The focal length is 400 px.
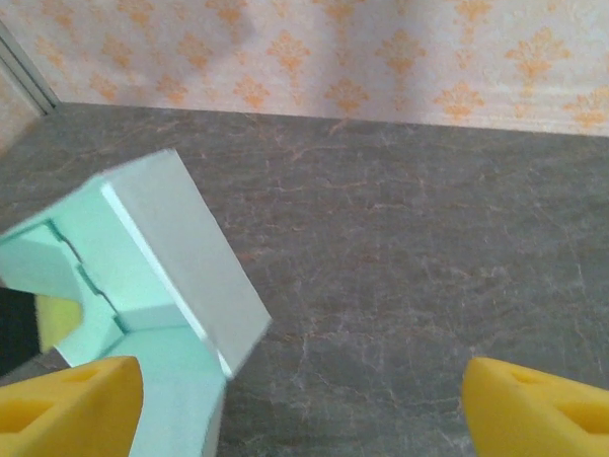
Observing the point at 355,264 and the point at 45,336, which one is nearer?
the point at 45,336

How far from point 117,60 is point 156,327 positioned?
0.518m

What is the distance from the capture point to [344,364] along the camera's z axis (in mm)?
348

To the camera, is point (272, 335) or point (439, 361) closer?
point (439, 361)

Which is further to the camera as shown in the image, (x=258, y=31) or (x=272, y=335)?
(x=258, y=31)

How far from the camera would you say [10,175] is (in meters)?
0.614

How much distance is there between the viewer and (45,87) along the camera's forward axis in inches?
27.98

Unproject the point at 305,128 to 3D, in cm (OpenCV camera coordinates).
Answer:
(0.1, -14.2, 56.2)

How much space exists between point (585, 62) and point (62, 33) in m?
0.710

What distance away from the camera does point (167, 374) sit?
21.7cm

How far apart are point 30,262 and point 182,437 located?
0.501 feet

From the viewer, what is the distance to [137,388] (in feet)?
0.304

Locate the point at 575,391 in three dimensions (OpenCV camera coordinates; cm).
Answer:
(5.1, 3.1, 7.4)

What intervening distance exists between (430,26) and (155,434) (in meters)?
0.451

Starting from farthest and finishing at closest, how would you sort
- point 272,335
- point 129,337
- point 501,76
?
point 501,76 > point 272,335 > point 129,337

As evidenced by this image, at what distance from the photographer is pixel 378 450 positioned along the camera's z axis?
30.3cm

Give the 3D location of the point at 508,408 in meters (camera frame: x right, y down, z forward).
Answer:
(0.039, 0.035, 0.076)

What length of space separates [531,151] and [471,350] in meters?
0.264

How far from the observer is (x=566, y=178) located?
43.0cm

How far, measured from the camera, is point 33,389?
0.241 ft

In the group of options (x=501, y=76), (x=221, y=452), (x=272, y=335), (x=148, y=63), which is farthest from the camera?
(x=148, y=63)

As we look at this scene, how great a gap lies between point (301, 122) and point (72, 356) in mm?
418

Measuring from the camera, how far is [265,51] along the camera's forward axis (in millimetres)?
517
